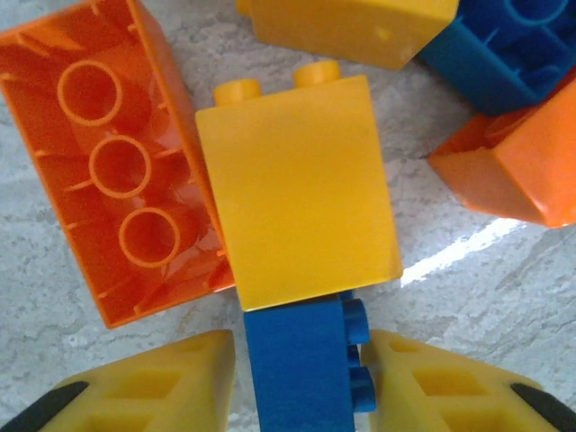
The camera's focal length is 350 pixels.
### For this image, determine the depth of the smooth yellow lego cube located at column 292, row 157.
About 2.5 inches

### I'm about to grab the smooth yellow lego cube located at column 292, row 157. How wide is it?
About 1.2 inches

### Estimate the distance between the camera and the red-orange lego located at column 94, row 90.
About 3.2 inches

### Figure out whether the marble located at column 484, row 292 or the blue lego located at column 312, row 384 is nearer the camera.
The blue lego

